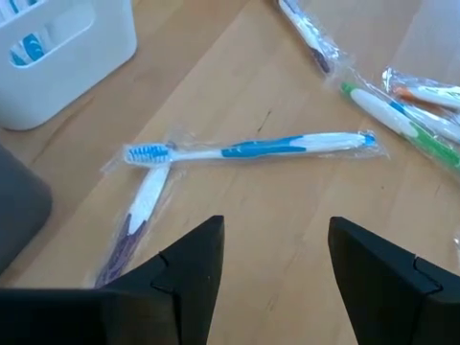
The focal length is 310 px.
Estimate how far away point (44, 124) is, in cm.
22.6
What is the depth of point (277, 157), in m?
0.23
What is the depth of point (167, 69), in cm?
25.2
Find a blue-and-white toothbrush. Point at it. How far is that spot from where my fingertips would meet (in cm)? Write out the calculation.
Where the fingertips would meet: at (275, 229), depth ≈ 11.0 cm
Blue-and-white toothbrush: at (147, 154), depth ≈ 20.0 cm
Forward = object depth − fingertip depth = 20.0 − 11.0 = 9.0 cm
Right of the fingertips ≈ -7.5 cm
Down from the fingertips ≈ -3.3 cm
Straight-line distance = √(forward² + right² + down²) = √(9.0² + (-7.5)² + (-3.3)²) = 12.2 cm
